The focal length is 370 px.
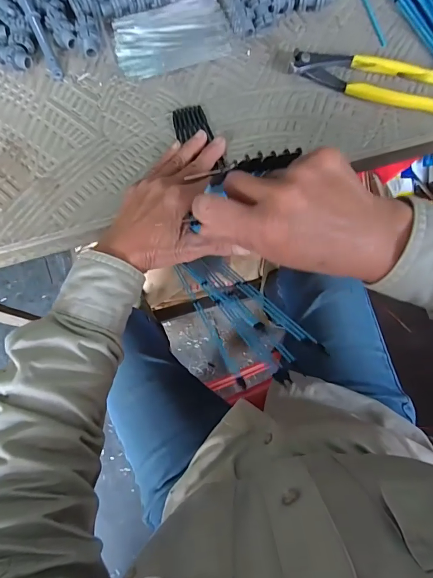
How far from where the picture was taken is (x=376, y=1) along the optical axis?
1.377ft

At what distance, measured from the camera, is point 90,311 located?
29.5 centimetres

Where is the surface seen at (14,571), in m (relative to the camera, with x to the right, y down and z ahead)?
(-0.115, 0.161, 0.203)

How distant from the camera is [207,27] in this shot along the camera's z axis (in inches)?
16.25

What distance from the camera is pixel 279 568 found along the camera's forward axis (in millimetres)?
182

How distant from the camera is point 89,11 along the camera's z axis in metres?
0.402

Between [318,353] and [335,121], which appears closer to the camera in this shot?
[335,121]

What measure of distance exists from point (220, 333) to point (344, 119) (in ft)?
2.494

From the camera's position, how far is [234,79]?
0.400 m

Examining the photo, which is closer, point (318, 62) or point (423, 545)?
point (423, 545)

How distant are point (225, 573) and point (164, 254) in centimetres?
23.1

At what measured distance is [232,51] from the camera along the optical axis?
407 millimetres

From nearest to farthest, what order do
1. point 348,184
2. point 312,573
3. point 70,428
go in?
point 312,573
point 348,184
point 70,428

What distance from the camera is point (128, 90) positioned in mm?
400

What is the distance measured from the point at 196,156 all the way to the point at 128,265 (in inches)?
5.20

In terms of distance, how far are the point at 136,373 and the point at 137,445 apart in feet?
0.311

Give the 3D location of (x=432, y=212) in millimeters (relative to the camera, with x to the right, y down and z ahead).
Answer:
(137, -48, 235)

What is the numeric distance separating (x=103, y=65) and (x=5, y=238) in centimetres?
21.2

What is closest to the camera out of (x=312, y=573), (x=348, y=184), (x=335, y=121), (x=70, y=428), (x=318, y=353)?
(x=312, y=573)

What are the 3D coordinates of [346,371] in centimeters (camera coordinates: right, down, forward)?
(17.4, 11.2, 48.8)

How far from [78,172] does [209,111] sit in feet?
0.488

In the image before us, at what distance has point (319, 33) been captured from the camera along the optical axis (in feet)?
1.352

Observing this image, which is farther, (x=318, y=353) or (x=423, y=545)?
(x=318, y=353)
